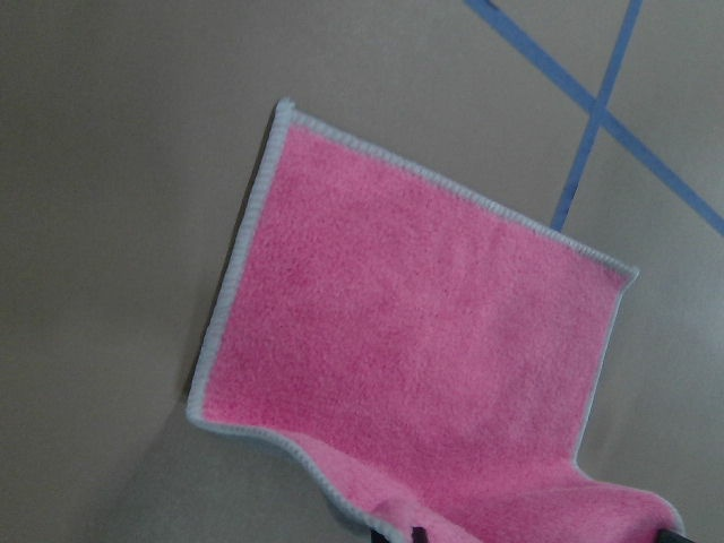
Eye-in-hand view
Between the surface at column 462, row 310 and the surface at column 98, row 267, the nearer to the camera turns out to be the surface at column 98, row 267.
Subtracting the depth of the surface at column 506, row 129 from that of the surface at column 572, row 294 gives forty-one millimetres.
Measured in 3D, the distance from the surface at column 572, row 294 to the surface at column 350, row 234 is one hundred fifty-six millimetres.
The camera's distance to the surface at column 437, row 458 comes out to two hundred seventy-four millimetres.
